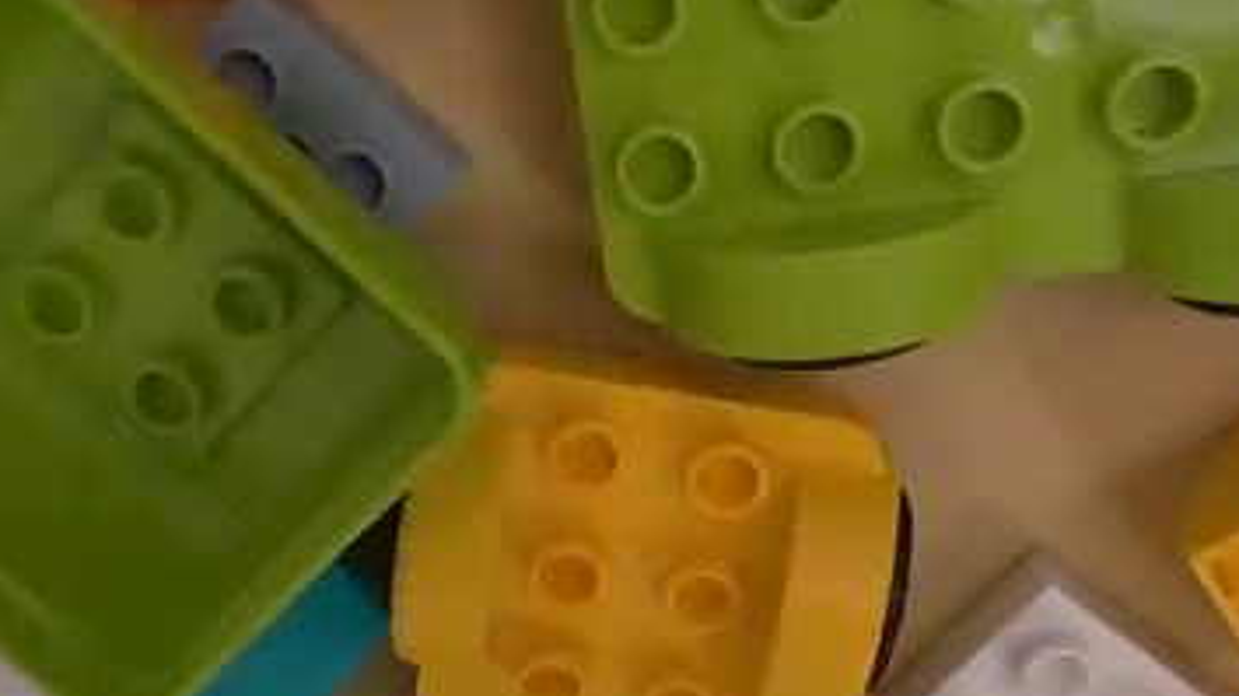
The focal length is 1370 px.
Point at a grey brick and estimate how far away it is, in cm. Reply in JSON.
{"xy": [334, 96], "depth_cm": 16.1}
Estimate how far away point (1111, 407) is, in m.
0.17
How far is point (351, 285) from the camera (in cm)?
14.8
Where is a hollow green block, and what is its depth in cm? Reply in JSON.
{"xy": [50, 323], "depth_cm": 15.5}
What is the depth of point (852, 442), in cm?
15.8
